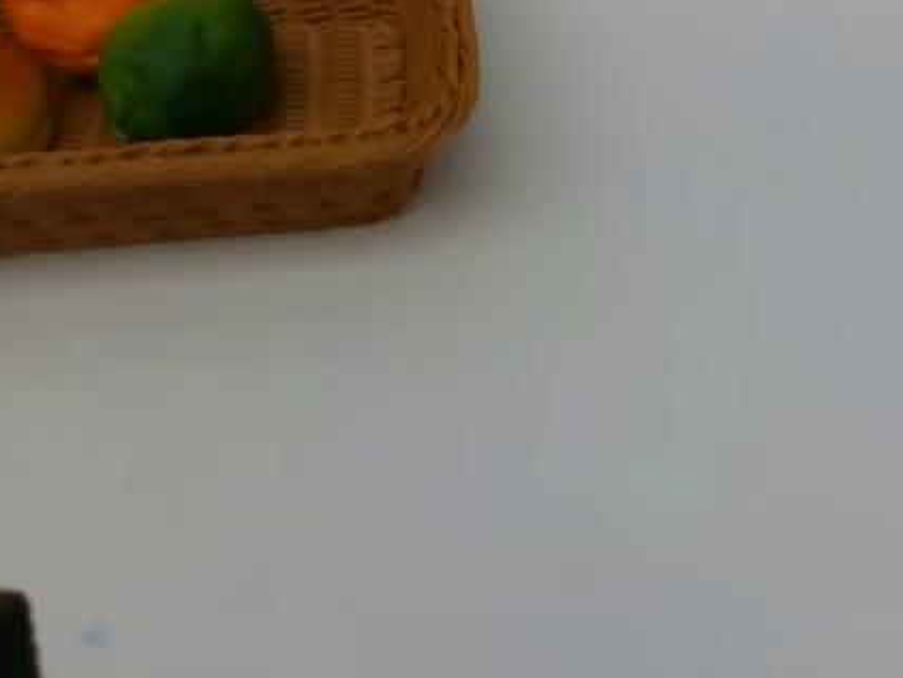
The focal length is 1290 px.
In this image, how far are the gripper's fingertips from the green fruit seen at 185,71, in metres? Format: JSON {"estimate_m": 0.443}
